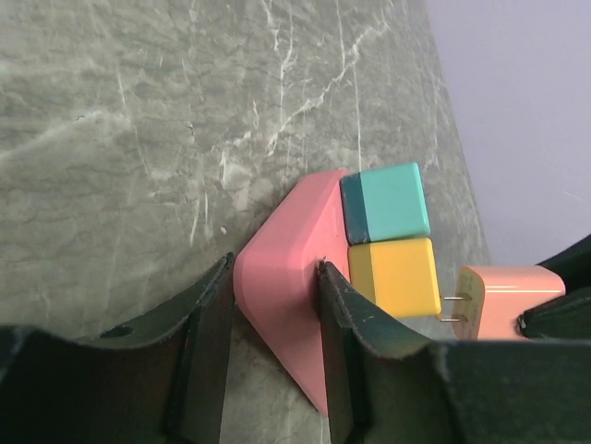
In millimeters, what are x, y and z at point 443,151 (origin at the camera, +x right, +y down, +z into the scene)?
(232, -113, 557)

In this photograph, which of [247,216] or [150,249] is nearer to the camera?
[150,249]

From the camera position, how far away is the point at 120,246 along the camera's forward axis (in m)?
0.15

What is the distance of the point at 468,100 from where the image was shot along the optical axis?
668 mm

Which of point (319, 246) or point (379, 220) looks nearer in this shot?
point (319, 246)

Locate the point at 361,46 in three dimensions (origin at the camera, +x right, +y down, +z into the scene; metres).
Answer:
(0.074, -0.195, 0.395)

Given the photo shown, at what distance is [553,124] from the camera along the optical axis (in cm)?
59.0

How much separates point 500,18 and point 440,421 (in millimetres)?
790

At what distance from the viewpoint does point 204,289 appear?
0.11 metres

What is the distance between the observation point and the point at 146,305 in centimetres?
15.2

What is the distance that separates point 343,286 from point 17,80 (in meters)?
0.14

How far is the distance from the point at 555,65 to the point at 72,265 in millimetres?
735

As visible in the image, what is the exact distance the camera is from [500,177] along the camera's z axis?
642mm

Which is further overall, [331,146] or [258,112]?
[331,146]

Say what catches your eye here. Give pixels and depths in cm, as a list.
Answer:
- strip (291,296): 13.7 cm
- peach plug (510,300): 17.4 cm

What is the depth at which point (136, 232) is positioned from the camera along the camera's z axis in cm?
15.6

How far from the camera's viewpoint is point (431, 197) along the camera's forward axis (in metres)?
0.46

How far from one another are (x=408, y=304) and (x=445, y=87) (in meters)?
0.60
